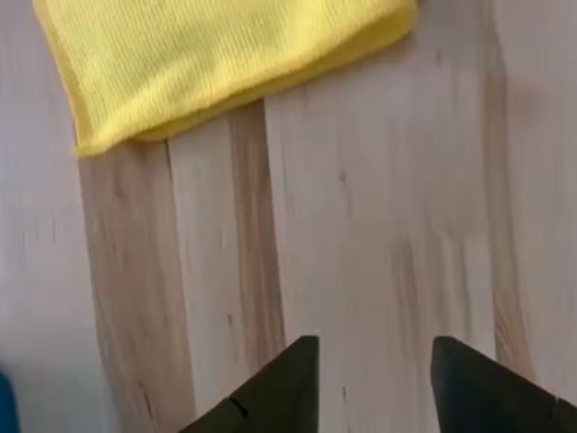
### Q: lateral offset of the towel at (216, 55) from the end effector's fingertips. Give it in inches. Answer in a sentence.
My estimate is 2.4 in left.

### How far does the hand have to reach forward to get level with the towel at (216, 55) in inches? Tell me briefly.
4.9 in along the approach axis.

